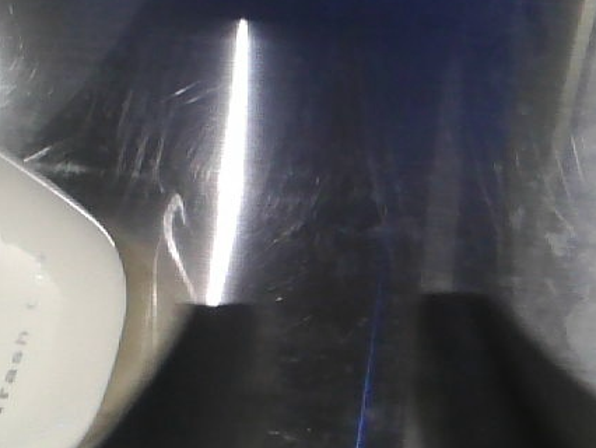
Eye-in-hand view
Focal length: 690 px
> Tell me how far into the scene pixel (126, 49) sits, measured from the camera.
0.342 meters
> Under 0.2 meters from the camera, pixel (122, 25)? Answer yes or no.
no
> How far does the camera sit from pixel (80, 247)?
0.234 meters
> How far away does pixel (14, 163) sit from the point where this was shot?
0.213 meters
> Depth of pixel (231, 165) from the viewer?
0.323 meters
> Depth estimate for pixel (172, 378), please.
0.095 meters
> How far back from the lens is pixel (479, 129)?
0.315 meters
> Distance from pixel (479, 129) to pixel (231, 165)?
0.116 meters
